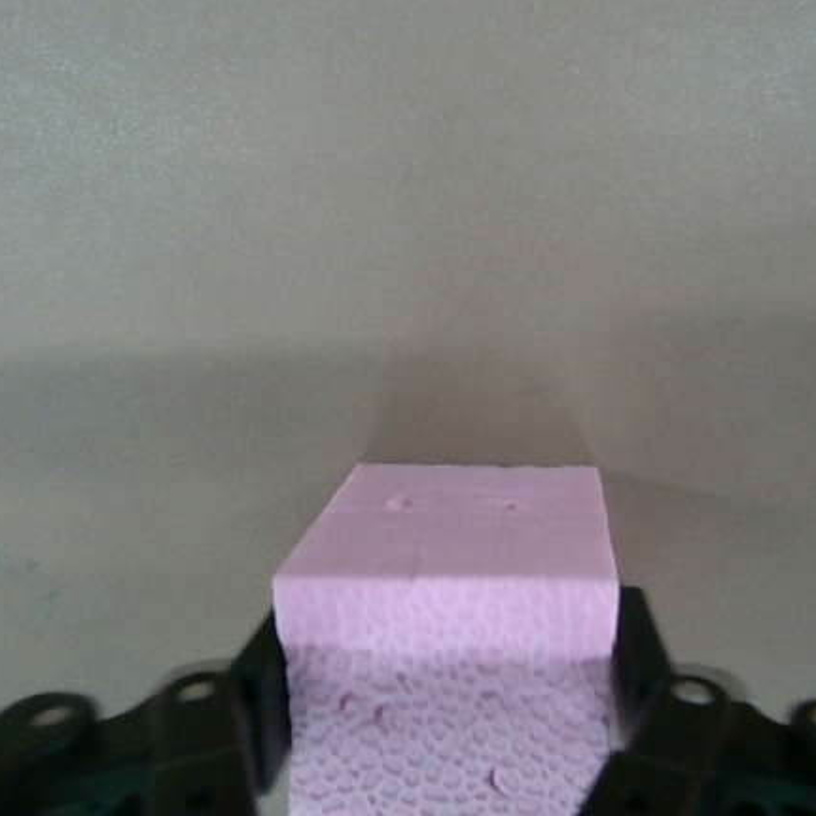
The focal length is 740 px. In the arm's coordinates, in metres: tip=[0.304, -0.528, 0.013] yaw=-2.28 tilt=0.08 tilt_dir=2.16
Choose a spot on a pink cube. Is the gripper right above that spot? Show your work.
Pink cube: at (449, 563)
Going straight down, the gripper lands at: (463, 646)
Offset right in the image ~ 0.001 m
Offset up in the image ~ 0.034 m
Image right, in the arm's axes = (cos(yaw), sin(yaw)) = (cos(-2.28), sin(-2.28)) = (-0.651, -0.759)
Image up, in the arm's axes = (-sin(yaw), cos(yaw)) = (0.759, -0.651)
Move = offset right * image right + offset up * image up = 0.001 * (-0.651, -0.759) + 0.034 * (0.759, -0.651) = (0.025, -0.023) m
Target = tip + move = (0.304, -0.528) + (0.025, -0.023) = (0.329, -0.551) m
Distance to move = sqrt(0.025**2 + (-0.023)**2) = 0.034 m
Lined up (within 0.02 m)? 0.034 >= 0.02, so no
